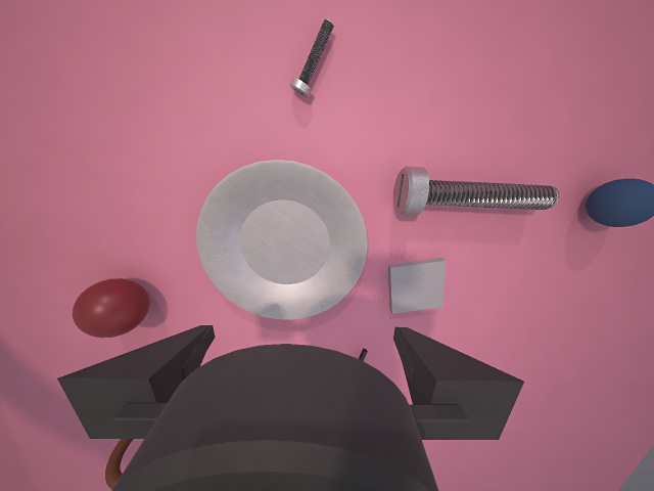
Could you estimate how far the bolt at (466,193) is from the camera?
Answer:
About 18.1 cm
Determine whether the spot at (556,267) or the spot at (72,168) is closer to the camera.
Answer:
The spot at (72,168)
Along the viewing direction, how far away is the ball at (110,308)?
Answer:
About 18.8 cm
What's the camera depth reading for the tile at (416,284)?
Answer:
About 23.0 cm
